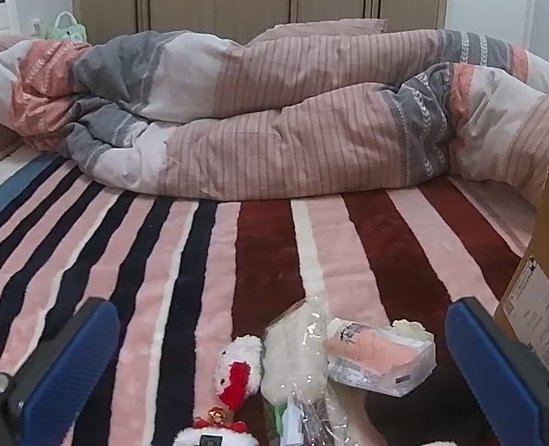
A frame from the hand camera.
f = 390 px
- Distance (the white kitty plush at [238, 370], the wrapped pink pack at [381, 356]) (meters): 0.107
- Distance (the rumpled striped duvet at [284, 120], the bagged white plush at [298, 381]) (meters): 0.419
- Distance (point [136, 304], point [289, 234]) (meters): 0.214
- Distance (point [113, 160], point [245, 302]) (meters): 0.368
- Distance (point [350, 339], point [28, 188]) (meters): 0.605
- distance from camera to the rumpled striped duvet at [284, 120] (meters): 0.588
